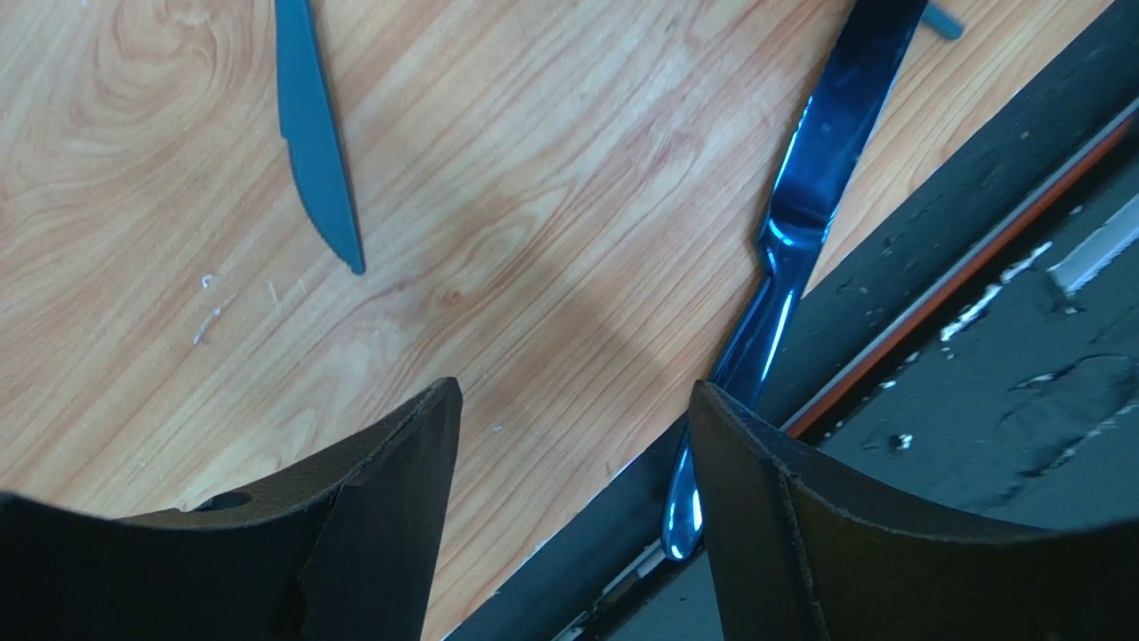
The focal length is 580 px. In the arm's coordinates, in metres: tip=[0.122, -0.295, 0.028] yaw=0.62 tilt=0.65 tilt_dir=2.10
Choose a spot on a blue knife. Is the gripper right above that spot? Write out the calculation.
Blue knife: at (310, 130)
Going straight down, the gripper lands at: (570, 375)
Offset right in the image ≈ -0.066 m
Offset up in the image ≈ 0.066 m
Image right, in the arm's axes = (cos(yaw), sin(yaw)) = (cos(0.62), sin(0.62)) = (0.814, 0.581)
Image up, in the arm's axes = (-sin(yaw), cos(yaw)) = (-0.581, 0.814)
Move = offset right × image right + offset up × image up = -0.066 × (0.814, 0.581) + 0.066 × (-0.581, 0.814) = (-0.092, 0.015) m
Target = tip + move = (0.122, -0.295) + (-0.092, 0.015) = (0.030, -0.280) m
Length of the move = √((-0.092)² + 0.015²) = 0.093 m
Lined up (within 0.02 m)? 0.093 ≥ 0.02, so no
